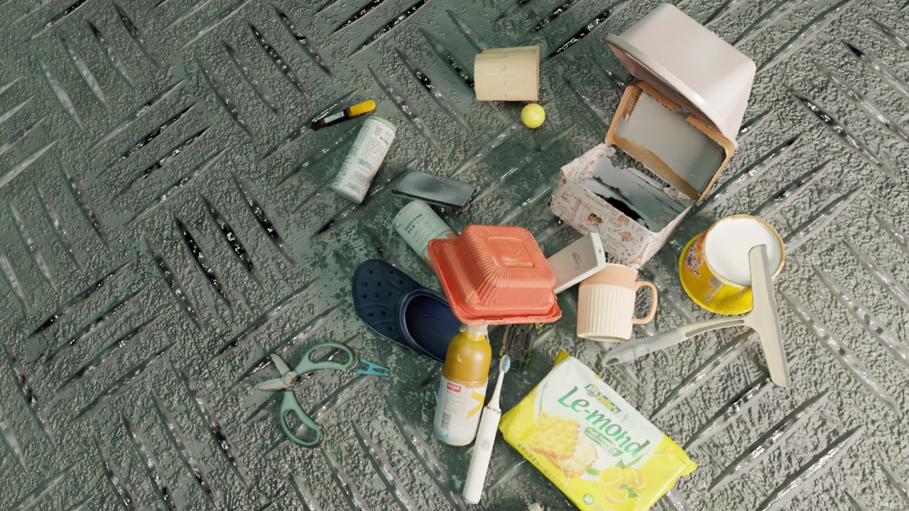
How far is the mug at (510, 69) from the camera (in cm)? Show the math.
Opposite edges: (473, 73), (539, 73)
Actual size parallel to the image plane ≈ 11.3 cm
Size in pixels = 539 - 473 = 66 px
Focal length ≈ 650 px
Depth = focal length × actual size / size in pixels = 650 × 11.3 / 66 = 111.3 cm
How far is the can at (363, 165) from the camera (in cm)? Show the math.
Opposite edges: (384, 118), (343, 198)
Actual size parallel to the image plane ≈ 15.4 cm
Size in pixels = √((384 - 343)² + (198 - 118)²) = 90 px
Depth = focal length × actual size / size in pixels = 650 × 15.4 / 90 = 111.2 cm
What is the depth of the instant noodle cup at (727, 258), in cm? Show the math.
Opposite edges: (678, 263), (784, 263)
Actual size parallel to the image plane ≈ 15.5 cm
Size in pixels = 784 - 678 = 106 px
Depth = focal length × actual size / size in pixels = 650 × 15.5 / 106 = 95.0 cm
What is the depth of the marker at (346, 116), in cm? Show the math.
Opposite edges: (311, 128), (375, 103)
Actual size parallel to the image plane ≈ 12.3 cm
Size in pixels = √((375 - 311)² + (128 - 103)²) = 69 px
Depth = focal length × actual size / size in pixels = 650 × 12.3 / 69 = 115.9 cm
